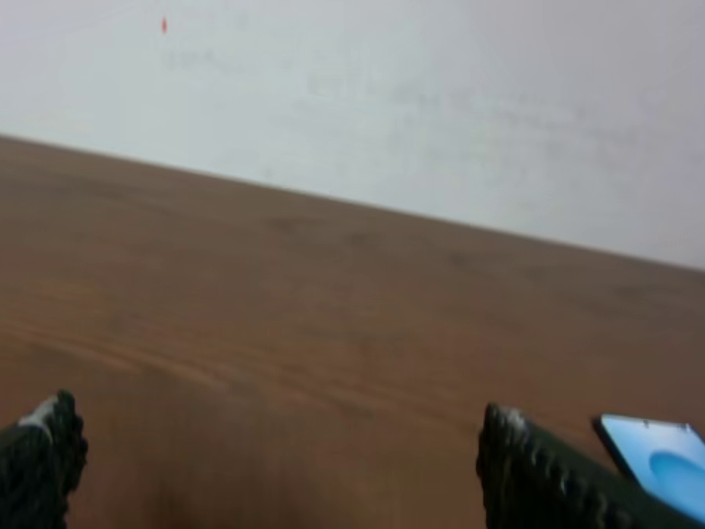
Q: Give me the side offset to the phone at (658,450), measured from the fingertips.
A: right: 25.3cm
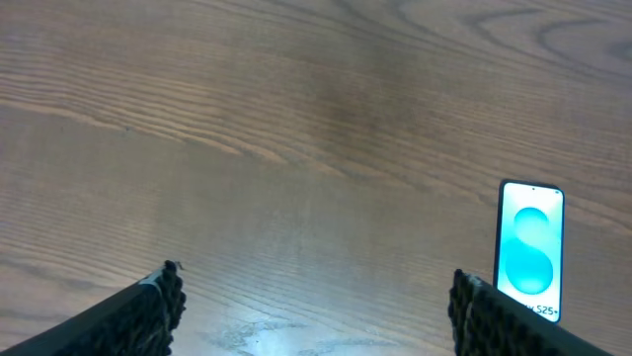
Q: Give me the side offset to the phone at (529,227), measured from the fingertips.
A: right: 25.2cm
